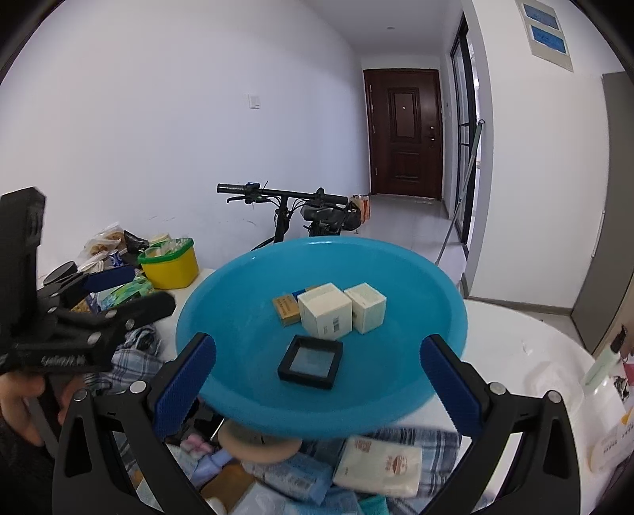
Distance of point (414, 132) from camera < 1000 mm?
no

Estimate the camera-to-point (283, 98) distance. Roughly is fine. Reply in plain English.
Estimated at 1317 mm.

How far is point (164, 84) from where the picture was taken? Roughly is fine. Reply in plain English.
Estimated at 592 mm.

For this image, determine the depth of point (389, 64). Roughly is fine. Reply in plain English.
2720 mm from the camera.

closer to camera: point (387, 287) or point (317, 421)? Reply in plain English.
It's point (317, 421).

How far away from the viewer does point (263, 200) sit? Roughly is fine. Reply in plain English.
Maybe 798 mm.

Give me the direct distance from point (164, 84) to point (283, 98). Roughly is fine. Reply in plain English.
roughly 904 mm

